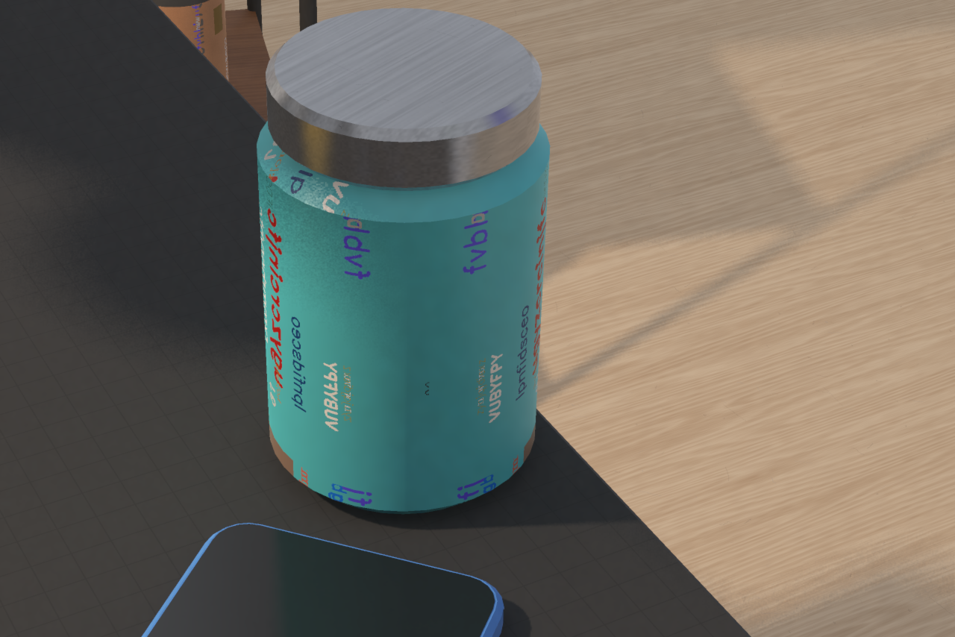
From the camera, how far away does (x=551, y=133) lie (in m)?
1.92

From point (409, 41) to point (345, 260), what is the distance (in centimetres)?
5.4

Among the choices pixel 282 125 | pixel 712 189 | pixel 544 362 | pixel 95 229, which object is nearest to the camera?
pixel 282 125

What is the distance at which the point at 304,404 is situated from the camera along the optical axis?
1.488 ft

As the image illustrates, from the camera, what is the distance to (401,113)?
0.41 meters

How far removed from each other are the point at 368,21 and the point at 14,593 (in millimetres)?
152

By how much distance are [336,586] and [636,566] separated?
71 mm

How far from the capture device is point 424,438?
1.473 ft

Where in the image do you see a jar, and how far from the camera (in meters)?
(402, 256), 0.420 meters

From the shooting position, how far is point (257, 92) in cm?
138.2

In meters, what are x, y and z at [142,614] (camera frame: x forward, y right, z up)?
(0.439, -0.074, -0.066)

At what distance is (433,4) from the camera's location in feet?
7.05

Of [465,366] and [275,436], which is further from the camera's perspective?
[275,436]

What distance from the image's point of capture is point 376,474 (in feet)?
1.49

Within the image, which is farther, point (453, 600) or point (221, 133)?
point (221, 133)

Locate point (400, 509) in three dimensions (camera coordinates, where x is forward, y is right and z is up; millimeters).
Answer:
(461, -18, -45)

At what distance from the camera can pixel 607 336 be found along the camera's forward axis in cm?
164.3

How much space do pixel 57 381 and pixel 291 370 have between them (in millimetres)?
87
